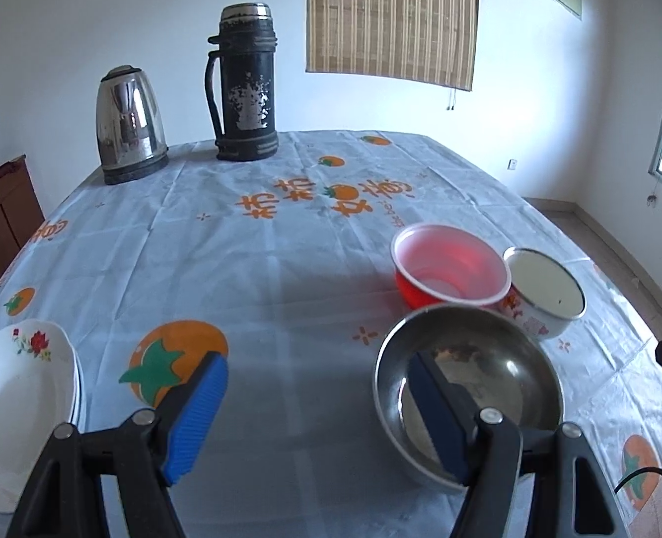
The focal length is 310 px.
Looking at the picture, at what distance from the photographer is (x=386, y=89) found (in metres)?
1.704

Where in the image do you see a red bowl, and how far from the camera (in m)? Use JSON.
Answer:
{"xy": [449, 265], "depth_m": 0.299}

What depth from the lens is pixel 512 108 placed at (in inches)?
73.76

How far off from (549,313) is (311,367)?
211 mm

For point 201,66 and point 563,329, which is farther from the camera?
point 201,66

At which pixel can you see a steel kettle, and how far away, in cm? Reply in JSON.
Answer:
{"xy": [129, 123], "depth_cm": 46.1}

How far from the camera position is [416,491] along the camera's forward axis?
0.491ft

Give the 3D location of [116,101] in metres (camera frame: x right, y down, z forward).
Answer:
(-0.407, -0.330, 0.411)

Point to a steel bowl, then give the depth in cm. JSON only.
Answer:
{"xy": [484, 374], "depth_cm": 17.9}

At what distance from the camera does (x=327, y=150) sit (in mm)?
636

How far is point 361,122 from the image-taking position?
1.819 metres

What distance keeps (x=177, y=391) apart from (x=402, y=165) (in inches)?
23.84

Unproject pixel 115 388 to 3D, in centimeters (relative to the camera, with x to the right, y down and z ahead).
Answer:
(-17.1, 9.5, 18.3)

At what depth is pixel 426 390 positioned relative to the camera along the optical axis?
0.096 m

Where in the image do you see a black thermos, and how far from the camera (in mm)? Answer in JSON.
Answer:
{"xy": [246, 81], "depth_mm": 472}

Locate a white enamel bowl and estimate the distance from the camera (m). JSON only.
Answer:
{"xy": [546, 292], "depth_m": 0.285}

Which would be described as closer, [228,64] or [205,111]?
[228,64]

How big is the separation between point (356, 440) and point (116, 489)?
6.77 inches

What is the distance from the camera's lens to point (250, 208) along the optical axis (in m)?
0.408

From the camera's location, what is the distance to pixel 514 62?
5.322ft

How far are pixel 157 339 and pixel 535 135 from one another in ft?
9.693

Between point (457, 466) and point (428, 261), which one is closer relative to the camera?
point (457, 466)
